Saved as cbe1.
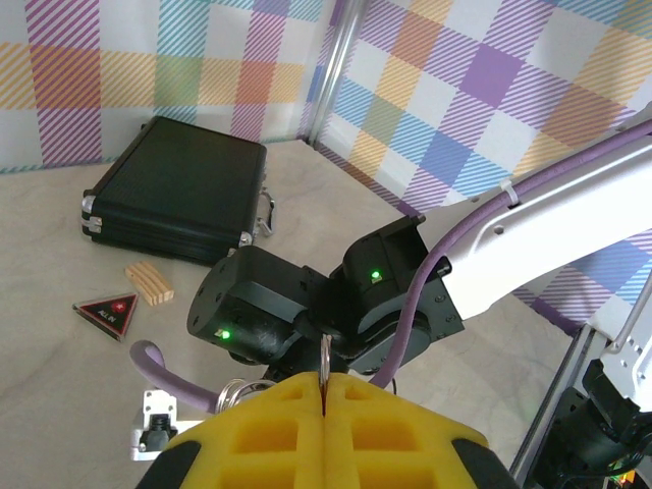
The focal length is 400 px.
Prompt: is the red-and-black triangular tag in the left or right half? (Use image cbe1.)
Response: Left

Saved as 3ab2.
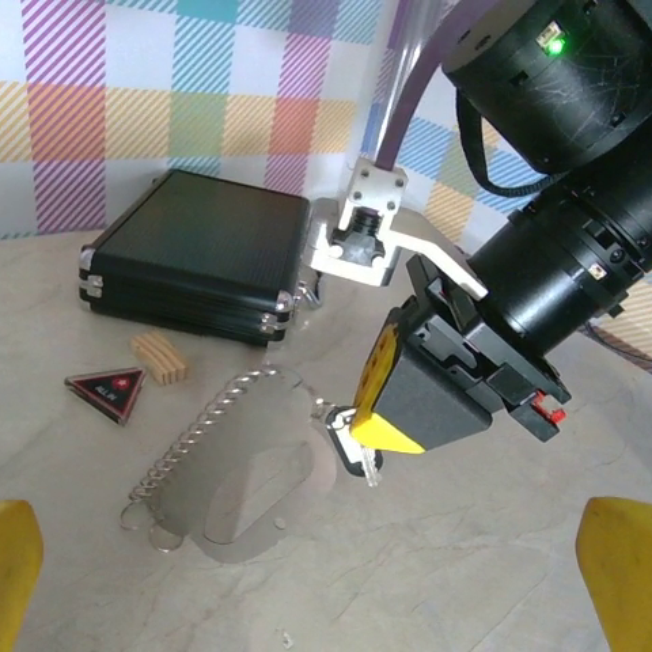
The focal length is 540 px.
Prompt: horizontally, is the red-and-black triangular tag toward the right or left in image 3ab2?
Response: Left

